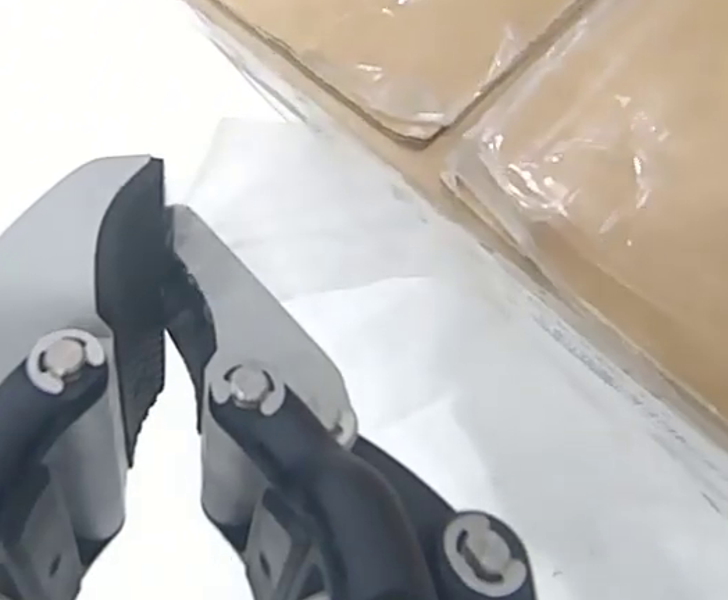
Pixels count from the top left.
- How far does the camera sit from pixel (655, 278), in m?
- 0.138 meters
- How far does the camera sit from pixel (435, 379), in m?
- 0.312 meters
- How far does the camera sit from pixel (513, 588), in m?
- 0.081 meters
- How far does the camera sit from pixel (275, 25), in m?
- 0.164 meters
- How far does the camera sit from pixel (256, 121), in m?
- 0.337 meters
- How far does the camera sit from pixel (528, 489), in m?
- 0.301 meters
